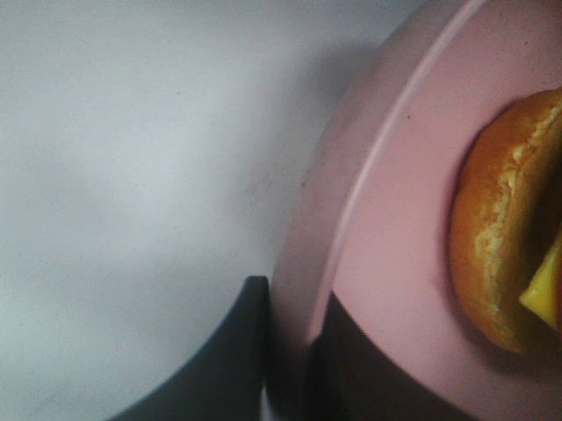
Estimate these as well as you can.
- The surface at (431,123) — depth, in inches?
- 5.6 in
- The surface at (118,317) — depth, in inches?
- 7.5 in
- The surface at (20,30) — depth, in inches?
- 5.9 in
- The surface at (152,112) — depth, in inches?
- 6.9 in
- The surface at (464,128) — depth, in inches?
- 6.0 in
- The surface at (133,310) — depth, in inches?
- 7.6 in
